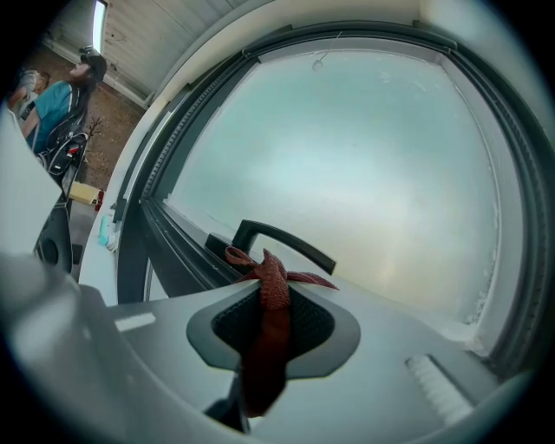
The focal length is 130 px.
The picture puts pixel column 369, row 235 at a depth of 0.133 m.
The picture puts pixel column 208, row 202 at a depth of 0.260 m.
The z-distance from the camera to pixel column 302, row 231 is 0.167 m.
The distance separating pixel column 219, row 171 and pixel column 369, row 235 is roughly 0.300 m.
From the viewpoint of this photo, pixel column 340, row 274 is 0.137 m away.
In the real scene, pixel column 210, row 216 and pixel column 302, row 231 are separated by 0.185 m, point to point.
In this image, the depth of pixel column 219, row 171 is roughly 0.270 m.
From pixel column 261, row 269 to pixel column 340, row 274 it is 0.097 m.
